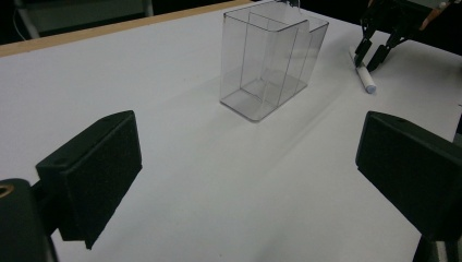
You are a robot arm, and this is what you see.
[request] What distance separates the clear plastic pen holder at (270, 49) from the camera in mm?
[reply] 213
